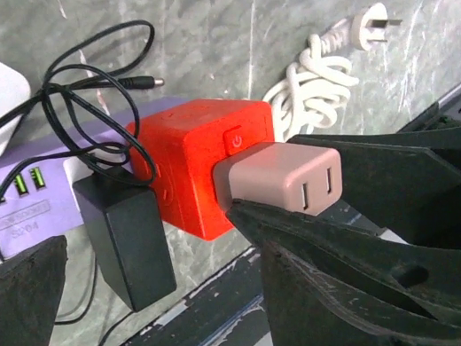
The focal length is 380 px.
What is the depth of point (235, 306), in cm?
37.6
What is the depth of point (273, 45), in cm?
30.0
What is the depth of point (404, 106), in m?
0.43
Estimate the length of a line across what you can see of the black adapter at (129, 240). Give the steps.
Actual span ≈ 7.4 cm
Opposite edges: (109, 178), (150, 305)
Apparent span = √((150 − 109)² + (305 − 178)²) = 133 px
